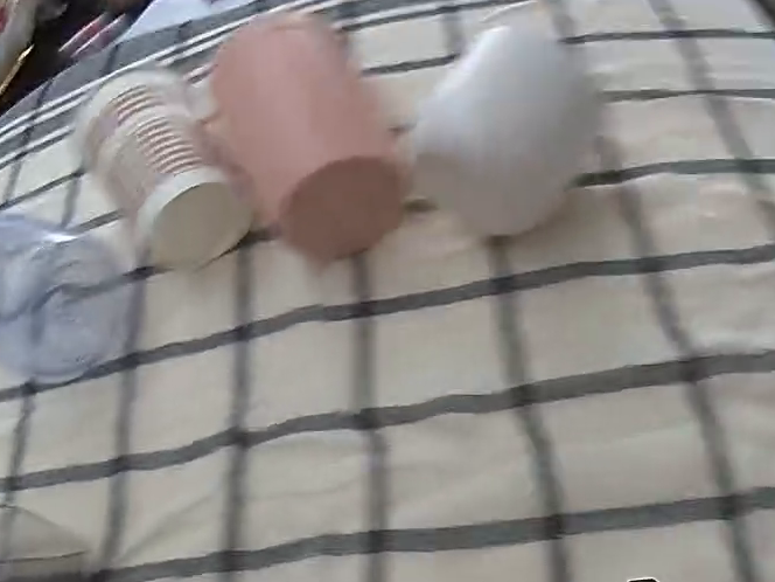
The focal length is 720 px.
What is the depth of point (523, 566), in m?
0.224
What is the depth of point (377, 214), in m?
0.294
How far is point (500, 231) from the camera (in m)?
0.277
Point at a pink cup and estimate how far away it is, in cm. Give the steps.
Pixel: (299, 118)
Edge pixels: (245, 171), (374, 97)
Size in the image = √((374 - 245)² + (171 - 97)²) = 149 px
Physical size ≈ 6.3 cm
Depth = focal length × physical size / size in the image = 720 × 6.3 / 149 = 30.4 cm
